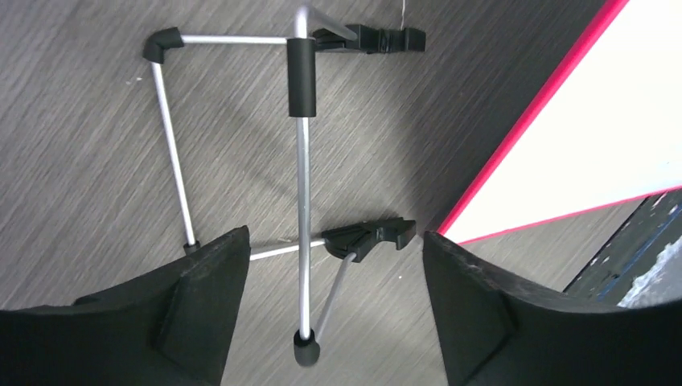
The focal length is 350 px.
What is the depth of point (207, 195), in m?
0.239
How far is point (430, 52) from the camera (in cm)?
25.5
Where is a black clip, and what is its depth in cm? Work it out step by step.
Location: (354, 239)
Opposite edges: (327, 250), (415, 230)
Apparent size = √((415 − 327)² + (250 − 230)²) = 90 px
Physical size ≈ 7.4 cm
Depth = focal length × physical size ÷ apparent size = 350 × 7.4 ÷ 90 = 28.8 cm
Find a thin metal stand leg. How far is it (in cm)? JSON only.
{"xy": [157, 72], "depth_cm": 20.1}
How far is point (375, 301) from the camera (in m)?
0.324
